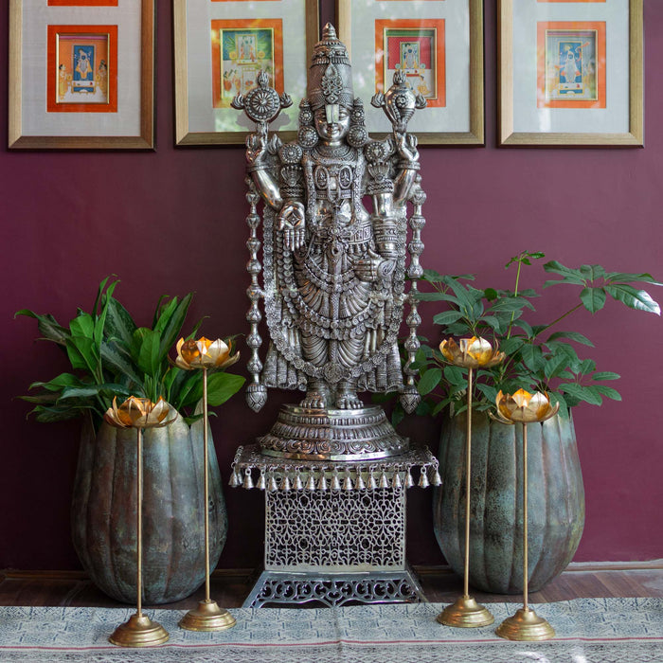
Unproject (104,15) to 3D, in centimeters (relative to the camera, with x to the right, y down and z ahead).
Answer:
(-78, -109, 272)

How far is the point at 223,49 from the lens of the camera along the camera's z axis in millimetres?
2736

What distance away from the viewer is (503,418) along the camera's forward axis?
1.97 metres

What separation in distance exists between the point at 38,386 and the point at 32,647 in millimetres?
915

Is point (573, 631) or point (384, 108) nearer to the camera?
point (573, 631)

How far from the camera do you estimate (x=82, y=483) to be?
7.80 feet

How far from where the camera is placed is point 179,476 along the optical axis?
7.68 ft

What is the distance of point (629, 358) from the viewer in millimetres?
2783

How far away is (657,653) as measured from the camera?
6.26 feet

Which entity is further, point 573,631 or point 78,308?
point 78,308

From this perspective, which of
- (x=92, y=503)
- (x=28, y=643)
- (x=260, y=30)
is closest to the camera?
(x=28, y=643)

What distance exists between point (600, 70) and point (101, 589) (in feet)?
7.84

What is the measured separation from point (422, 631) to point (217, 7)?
212 cm

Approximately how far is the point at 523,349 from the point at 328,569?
0.89 meters

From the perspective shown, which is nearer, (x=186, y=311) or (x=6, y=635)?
(x=6, y=635)

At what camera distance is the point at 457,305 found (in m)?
2.64

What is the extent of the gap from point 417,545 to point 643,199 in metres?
1.45

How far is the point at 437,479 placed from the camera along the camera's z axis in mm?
2367

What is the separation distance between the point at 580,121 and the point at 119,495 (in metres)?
1.97

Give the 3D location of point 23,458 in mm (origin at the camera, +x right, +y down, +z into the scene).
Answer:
(-1072, 443, 2738)

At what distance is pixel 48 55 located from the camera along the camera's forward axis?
2727 millimetres

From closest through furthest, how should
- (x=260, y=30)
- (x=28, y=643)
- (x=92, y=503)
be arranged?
(x=28, y=643)
(x=92, y=503)
(x=260, y=30)

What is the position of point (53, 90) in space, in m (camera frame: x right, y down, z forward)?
(-0.96, -0.83, 2.73)
